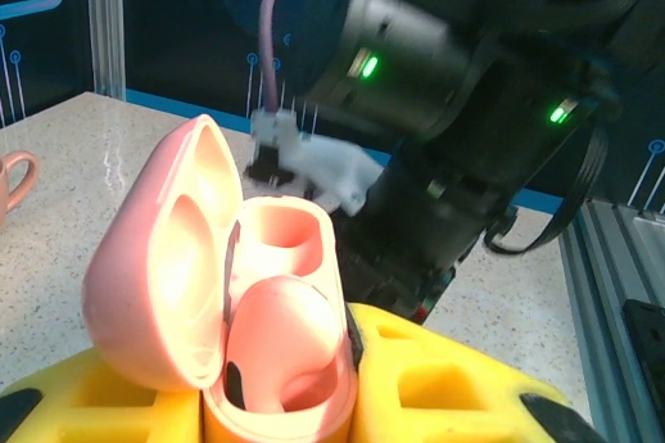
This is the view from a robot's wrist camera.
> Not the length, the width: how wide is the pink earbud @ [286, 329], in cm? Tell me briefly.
Side to side, the width of the pink earbud @ [286, 329] is about 1.3 cm.
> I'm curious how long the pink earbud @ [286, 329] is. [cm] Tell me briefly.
The actual length of the pink earbud @ [286, 329] is close to 1.8 cm.
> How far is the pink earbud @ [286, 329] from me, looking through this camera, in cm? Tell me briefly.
In camera coordinates, the pink earbud @ [286, 329] has a depth of 6.7 cm.
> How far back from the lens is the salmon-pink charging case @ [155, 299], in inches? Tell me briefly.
The salmon-pink charging case @ [155, 299] is at a depth of 2.2 in.
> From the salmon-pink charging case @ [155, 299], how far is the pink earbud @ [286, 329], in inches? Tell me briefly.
Straight-line distance, the salmon-pink charging case @ [155, 299] to the pink earbud @ [286, 329]: 0.8 in.
